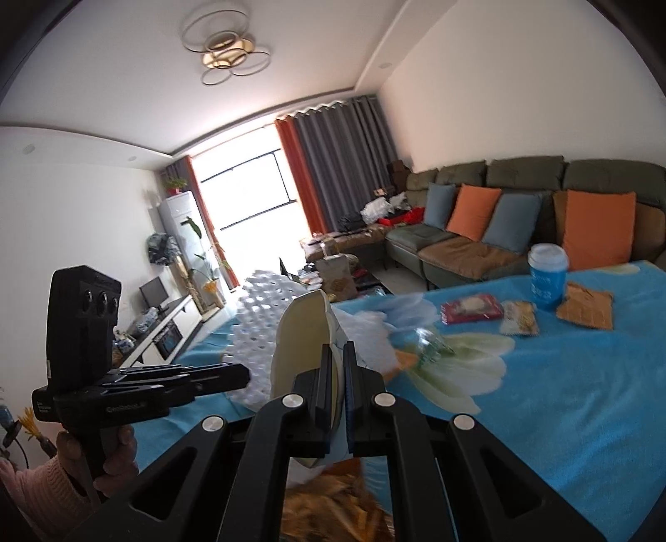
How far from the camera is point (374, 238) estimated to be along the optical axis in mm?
2380

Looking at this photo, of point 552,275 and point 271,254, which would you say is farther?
point 271,254

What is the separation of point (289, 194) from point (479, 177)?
2.753 m

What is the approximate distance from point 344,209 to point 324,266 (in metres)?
2.568

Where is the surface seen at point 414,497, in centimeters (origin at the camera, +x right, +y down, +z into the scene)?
(1.7, 4.5, 4.0)

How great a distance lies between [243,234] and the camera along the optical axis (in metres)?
3.714

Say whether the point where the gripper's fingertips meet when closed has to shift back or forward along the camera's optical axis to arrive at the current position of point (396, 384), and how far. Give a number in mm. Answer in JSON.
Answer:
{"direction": "forward", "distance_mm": 115}

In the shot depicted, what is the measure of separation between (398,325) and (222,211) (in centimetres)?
390.2

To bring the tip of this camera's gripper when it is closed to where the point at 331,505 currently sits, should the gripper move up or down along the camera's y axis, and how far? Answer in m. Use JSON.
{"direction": "down", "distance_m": 0.098}

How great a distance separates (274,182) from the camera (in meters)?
3.530

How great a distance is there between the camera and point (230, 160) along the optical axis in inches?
130.18

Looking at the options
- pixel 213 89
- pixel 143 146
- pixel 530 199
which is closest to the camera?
pixel 530 199

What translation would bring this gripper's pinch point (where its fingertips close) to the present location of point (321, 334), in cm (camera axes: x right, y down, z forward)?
(-0.9, -1.1, 0.9)

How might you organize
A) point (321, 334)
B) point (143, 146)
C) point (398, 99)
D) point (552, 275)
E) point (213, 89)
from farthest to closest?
point (398, 99) > point (143, 146) > point (213, 89) > point (552, 275) > point (321, 334)

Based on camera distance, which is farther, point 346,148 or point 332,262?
point 346,148

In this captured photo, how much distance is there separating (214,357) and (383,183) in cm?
360.8

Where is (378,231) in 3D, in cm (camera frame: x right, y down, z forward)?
(41.2, -54.9, 240.3)

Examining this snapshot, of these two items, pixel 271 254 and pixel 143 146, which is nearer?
pixel 143 146

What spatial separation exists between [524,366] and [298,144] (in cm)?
373.0

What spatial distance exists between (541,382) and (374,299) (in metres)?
0.304

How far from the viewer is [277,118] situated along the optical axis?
3.015m

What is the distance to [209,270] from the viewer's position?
3.203 meters

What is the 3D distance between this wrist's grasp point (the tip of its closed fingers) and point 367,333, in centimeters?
13.5

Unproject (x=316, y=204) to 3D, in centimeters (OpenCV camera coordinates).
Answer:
(-27.6, -119.0, 350.3)

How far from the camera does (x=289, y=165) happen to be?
10.713 ft

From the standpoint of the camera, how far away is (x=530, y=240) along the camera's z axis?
1077 mm

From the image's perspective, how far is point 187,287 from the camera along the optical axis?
293.4 centimetres
